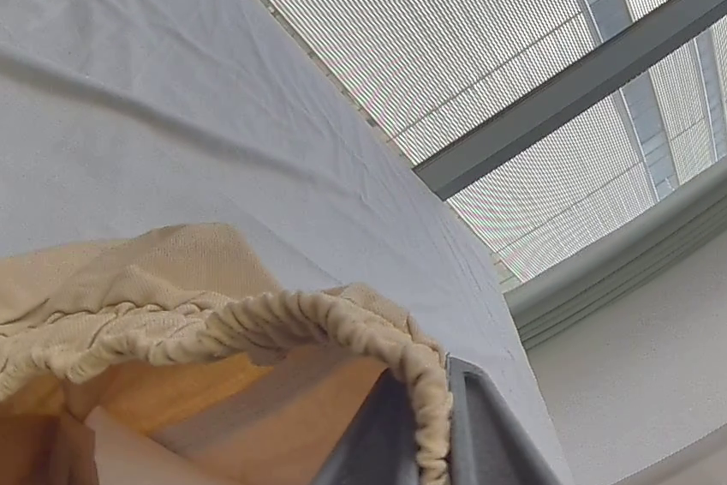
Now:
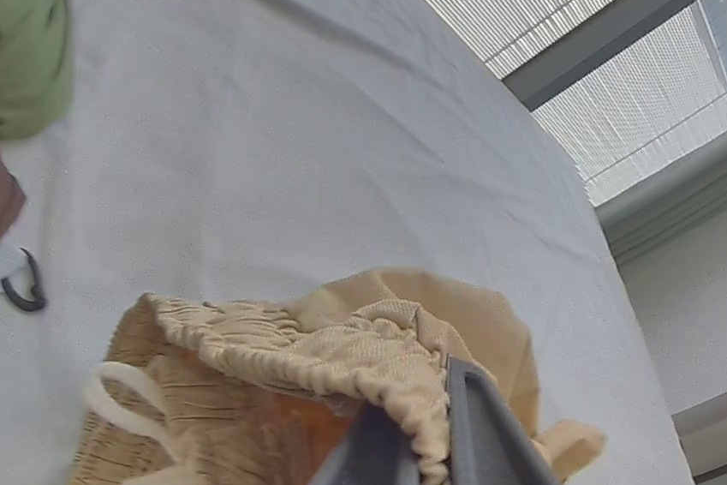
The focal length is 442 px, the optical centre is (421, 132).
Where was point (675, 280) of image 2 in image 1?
[587, 359]
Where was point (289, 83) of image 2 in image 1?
[175, 221]
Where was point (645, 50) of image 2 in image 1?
[561, 137]
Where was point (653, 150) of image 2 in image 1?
[569, 231]
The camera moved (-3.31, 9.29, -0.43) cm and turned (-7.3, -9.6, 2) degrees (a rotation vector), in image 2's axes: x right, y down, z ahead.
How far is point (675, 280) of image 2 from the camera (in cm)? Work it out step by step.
Same point in image 1: (587, 359)
Lens distortion: too large to triangulate
Depth ≈ 180.9 cm
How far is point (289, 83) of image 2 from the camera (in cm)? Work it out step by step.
Same point in image 1: (175, 221)
Lens distortion: too large to triangulate
Depth ≈ 45.1 cm
